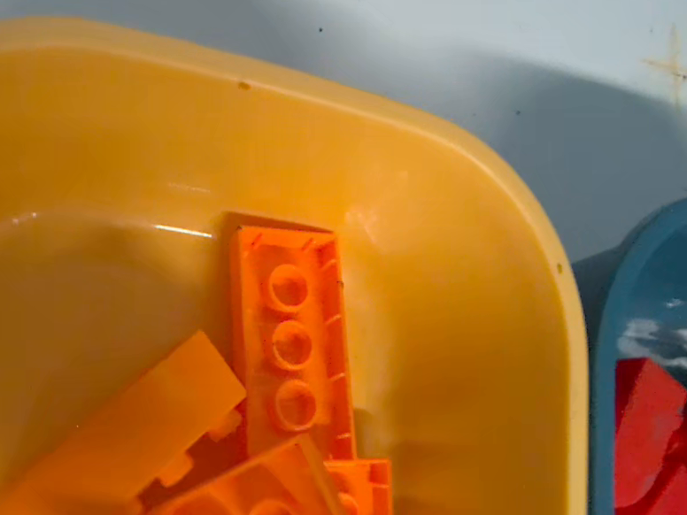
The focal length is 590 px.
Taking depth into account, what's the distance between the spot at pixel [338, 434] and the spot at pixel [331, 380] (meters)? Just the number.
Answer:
0.015
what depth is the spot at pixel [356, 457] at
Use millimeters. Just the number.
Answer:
171
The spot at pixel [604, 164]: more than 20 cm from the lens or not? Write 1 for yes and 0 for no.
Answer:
1
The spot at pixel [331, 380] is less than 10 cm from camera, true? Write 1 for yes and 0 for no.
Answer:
0
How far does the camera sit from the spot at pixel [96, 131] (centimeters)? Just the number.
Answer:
13.4
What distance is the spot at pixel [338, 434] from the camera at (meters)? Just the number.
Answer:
0.171
